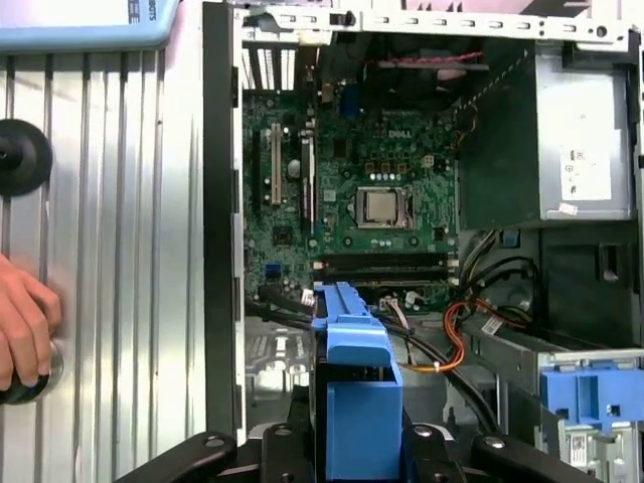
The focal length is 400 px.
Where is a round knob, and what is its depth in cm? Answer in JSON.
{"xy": [25, 150], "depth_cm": 41.9}
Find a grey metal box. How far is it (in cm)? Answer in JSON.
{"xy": [546, 155], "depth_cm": 31.4}
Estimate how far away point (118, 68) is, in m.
0.439
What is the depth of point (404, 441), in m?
0.109
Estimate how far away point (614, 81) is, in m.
0.320
